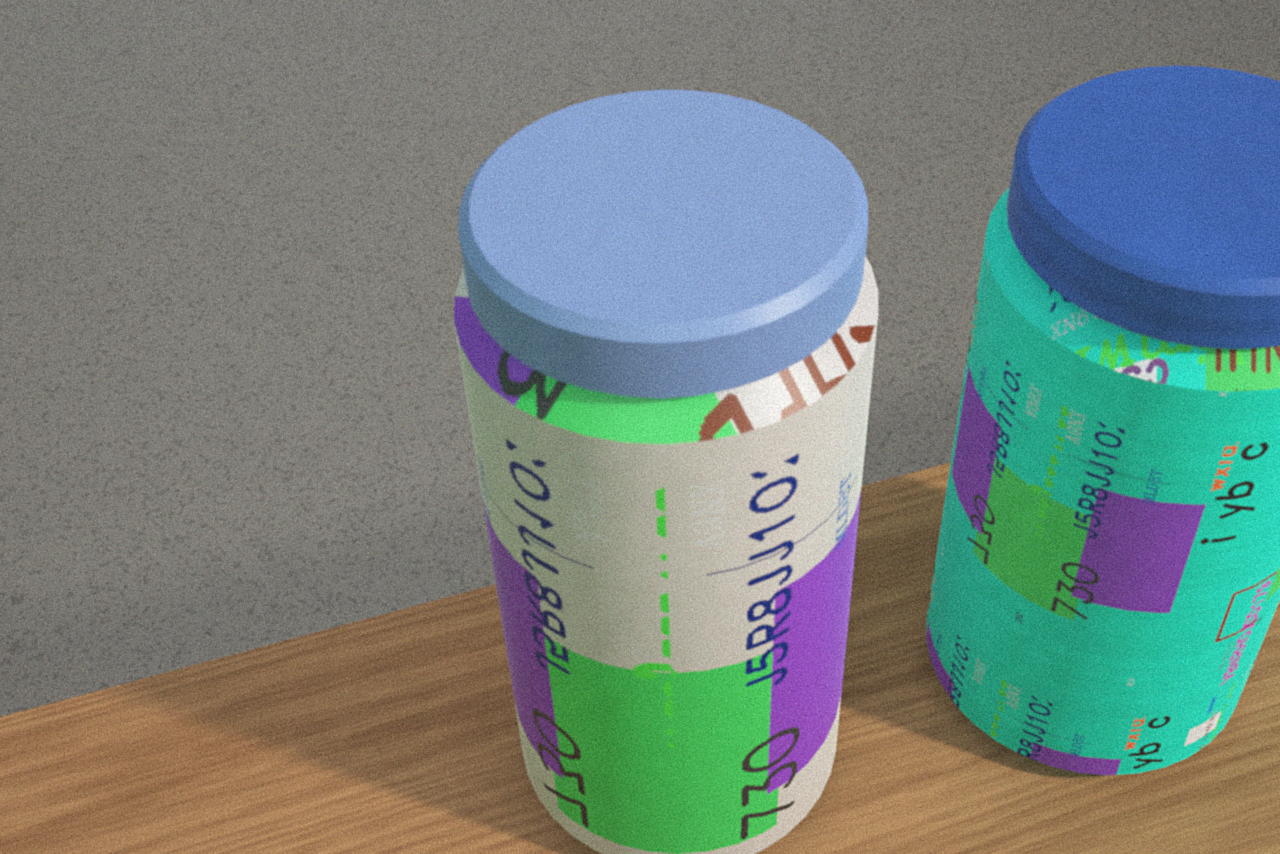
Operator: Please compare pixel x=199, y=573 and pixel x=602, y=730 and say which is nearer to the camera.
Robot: pixel x=602, y=730
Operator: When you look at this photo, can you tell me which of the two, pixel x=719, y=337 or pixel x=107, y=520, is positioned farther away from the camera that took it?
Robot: pixel x=107, y=520
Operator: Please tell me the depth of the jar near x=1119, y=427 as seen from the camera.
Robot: 26.7 cm
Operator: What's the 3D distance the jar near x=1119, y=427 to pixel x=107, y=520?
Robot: 152.8 cm
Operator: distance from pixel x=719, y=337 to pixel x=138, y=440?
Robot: 161.3 cm
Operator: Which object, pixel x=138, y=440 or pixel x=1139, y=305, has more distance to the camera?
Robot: pixel x=138, y=440
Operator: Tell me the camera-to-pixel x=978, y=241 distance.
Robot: 193.0 cm
